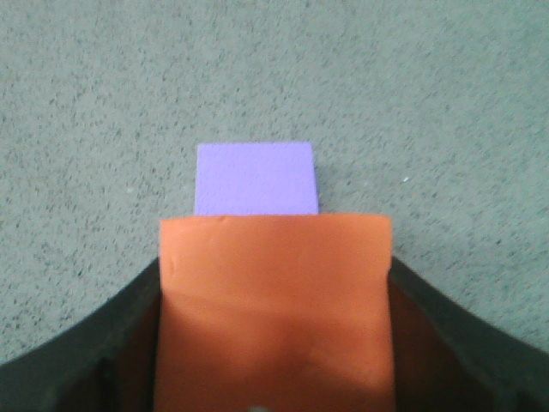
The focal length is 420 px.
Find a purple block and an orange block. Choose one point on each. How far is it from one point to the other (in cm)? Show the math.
Purple block: at (243, 178), depth ≈ 21.2 cm
Orange block: at (275, 322), depth ≈ 9.8 cm
Offset across the image ≈ 3.9 cm
Depth offset = 21.2 - 9.8 = 11.4 cm
Distance = √(offset across the image² + depth offset²) = √(3.9² + 11.4²) = 12.0 cm
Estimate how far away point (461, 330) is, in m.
0.079
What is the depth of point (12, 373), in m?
0.065
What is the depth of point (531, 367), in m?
0.067
